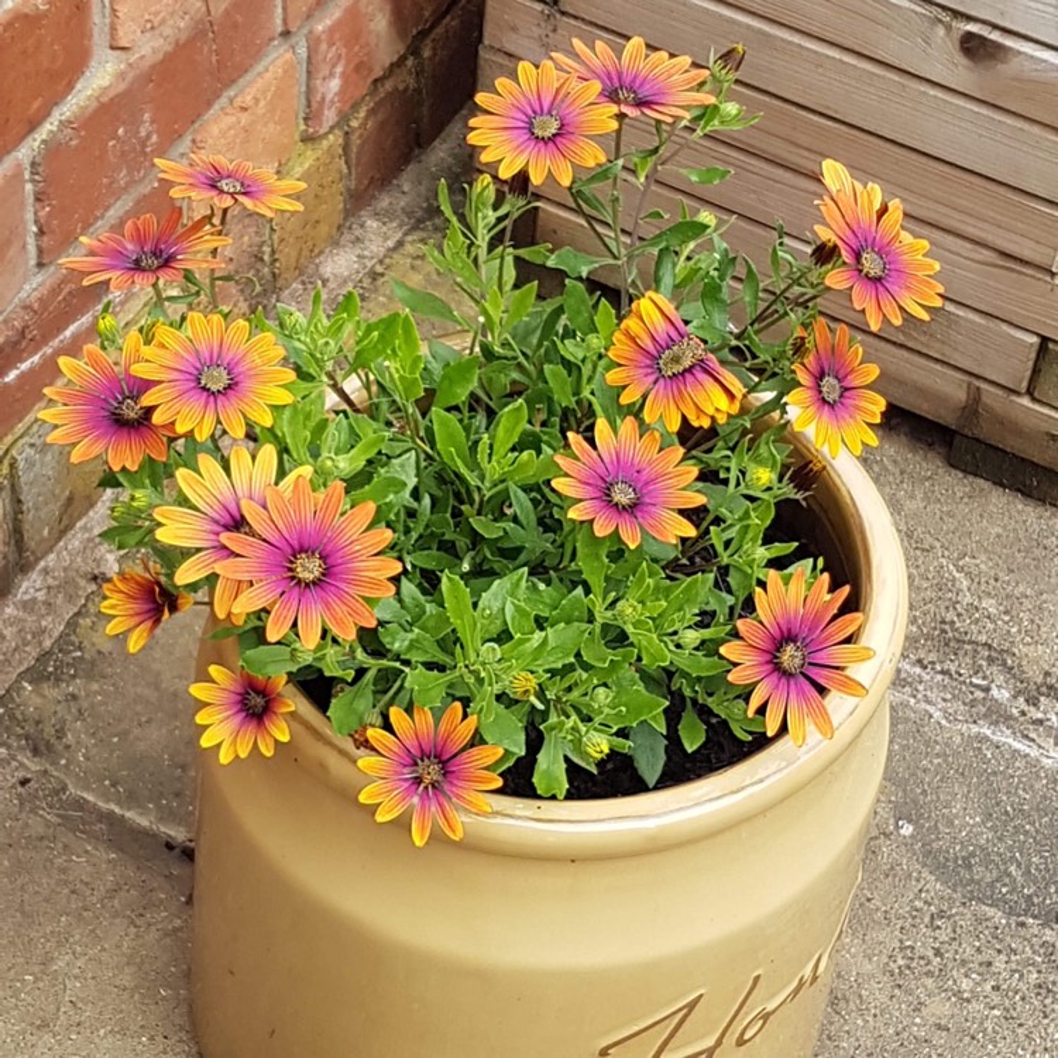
distance from camera to the pot rim located at <706, 793>?
The pot rim located at <706, 793> sits about 3.2 ft away.
distance from camera to the weathered wooden board located at <931, 337>?
The weathered wooden board located at <931, 337> sits about 4.9 ft away.
distance from camera to the flowering plant located at <500, 461>?
The flowering plant located at <500, 461> sits about 3.3 ft away.
distance from camera to the red brick located at <119, 138>?
The red brick located at <119, 138> sits about 4.3 ft away.
distance from camera to the orange and purple flower located at <311, 562>?
The orange and purple flower located at <311, 562> sits about 2.9 ft away.
distance from camera to the surface at <93, 124>?
The surface at <93, 124> sits about 4.2 ft away.
